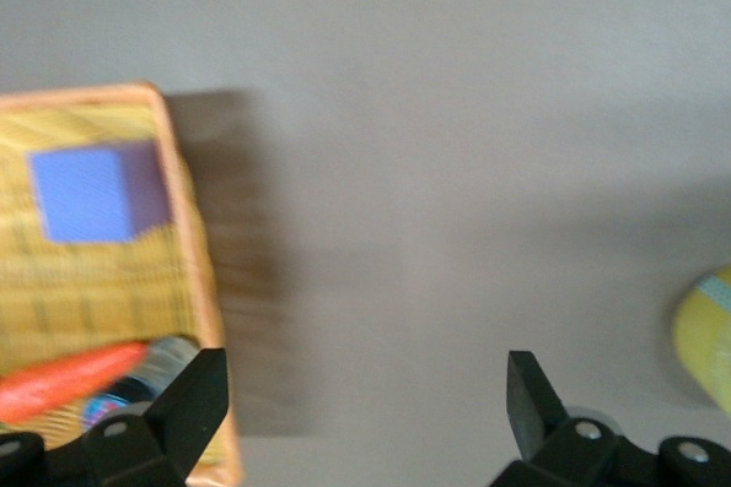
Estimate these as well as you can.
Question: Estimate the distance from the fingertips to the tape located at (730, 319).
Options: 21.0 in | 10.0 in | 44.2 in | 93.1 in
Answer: 10.0 in

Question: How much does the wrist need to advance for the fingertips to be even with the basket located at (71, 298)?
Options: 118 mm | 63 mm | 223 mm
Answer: 223 mm

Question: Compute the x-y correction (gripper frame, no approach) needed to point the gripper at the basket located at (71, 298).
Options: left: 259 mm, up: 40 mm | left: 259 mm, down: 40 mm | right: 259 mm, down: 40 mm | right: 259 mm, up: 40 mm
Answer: left: 259 mm, down: 40 mm

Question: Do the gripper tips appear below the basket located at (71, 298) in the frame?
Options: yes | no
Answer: yes

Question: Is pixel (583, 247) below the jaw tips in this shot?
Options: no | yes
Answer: no

